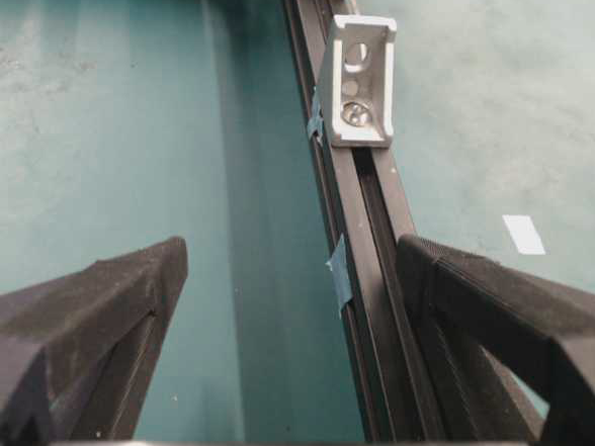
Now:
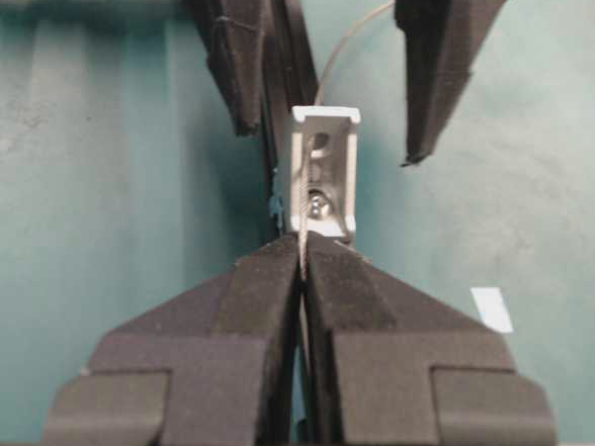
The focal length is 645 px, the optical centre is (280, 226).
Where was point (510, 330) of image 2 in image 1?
[542, 252]
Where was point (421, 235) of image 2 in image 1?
[452, 169]
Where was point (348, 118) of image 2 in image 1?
[386, 27]
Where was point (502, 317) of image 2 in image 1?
[534, 241]
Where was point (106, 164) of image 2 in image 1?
[150, 103]
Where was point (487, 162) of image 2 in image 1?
[512, 110]
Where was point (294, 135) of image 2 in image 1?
[336, 42]
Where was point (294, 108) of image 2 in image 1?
[335, 17]
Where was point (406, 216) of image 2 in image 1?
[437, 153]
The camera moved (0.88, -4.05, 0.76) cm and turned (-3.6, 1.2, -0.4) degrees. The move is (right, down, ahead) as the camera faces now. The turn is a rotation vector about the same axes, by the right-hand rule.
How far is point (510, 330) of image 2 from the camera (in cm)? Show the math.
In image 1: (542, 252)
Lens distortion: small
Corrected for the turn = (542, 252) rotated by (3.6, -1.2, 0.4) degrees = (526, 213)
Shift in y = 213 - 330 = -117 px
Pixels from centre = 213 - 226 = -13 px
Depth = (focal length * move down - pixels from centre * move ahead) / shift = (645 * (-4.05) - (-13) * 0.76) / (-117) = (-2612.25 - (-9.88)) / (-117) = -2602.37 / (-117) = 22.2 cm
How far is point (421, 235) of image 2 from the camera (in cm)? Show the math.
In image 1: (452, 169)
Lens distortion: small
Corrected for the turn = (452, 169) rotated by (3.6, -1.2, 0.4) degrees = (439, 129)
Shift in y = 129 - 235 = -106 px
Pixels from centre = 129 - 226 = -97 px
Depth = (focal length * move down - pixels from centre * move ahead) / shift = (645 * (-4.05) - (-97) * 0.76) / (-106) = (-2612.25 - (-73.72)) / (-106) = -2538.53 / (-106) = 23.9 cm
